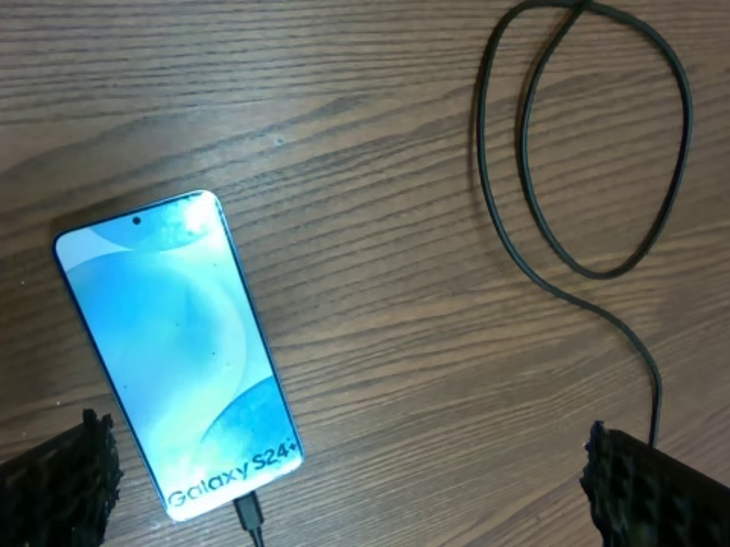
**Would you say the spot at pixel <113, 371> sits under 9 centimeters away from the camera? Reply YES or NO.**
NO

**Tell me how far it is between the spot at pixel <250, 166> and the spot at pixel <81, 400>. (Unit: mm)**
138 millimeters

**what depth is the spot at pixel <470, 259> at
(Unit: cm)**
Approximately 30.4 centimeters.

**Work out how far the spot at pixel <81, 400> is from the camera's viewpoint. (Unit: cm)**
Depth: 23.1 centimeters.

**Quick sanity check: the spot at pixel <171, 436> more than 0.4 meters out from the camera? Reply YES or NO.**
NO

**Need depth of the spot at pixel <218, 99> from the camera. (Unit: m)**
Close to 0.234 meters.

